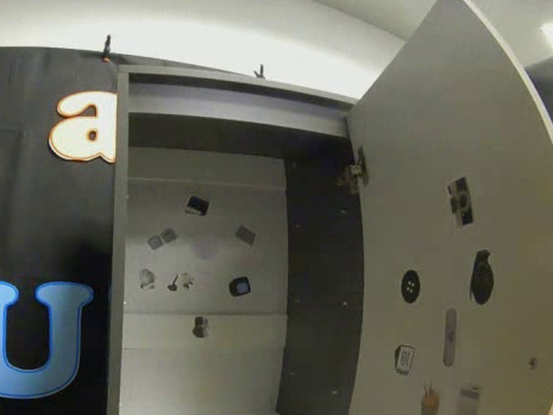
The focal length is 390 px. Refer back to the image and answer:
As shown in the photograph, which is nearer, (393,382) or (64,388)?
(393,382)

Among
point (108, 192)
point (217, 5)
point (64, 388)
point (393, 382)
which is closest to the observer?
point (393, 382)

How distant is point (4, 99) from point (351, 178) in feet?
2.72

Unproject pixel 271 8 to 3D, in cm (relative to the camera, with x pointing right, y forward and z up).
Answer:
(8.6, 132.1, 86.6)

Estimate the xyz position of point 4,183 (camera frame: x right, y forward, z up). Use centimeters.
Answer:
(-60.3, 70.2, 8.4)

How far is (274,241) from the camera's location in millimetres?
849

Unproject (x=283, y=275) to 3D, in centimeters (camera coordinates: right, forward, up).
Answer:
(1.9, 83.4, -16.5)

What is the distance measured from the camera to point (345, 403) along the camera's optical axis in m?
0.55

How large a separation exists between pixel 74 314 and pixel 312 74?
1.13 m

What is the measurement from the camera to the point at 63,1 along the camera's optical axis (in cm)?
93.5

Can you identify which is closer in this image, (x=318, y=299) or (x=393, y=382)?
(x=393, y=382)

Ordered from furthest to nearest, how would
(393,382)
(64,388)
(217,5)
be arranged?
(217,5)
(64,388)
(393,382)

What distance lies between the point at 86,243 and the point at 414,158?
0.70 m

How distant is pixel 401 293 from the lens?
495 mm

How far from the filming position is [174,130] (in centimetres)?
62.8

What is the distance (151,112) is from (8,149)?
481 millimetres

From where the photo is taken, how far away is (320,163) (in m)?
0.76

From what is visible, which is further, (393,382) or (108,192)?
(108,192)

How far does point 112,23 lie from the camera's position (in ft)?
3.23

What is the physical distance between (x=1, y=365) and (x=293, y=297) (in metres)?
0.67

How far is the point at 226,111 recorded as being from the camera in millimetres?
581

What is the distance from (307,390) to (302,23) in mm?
1387

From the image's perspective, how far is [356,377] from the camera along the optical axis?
52.5 centimetres
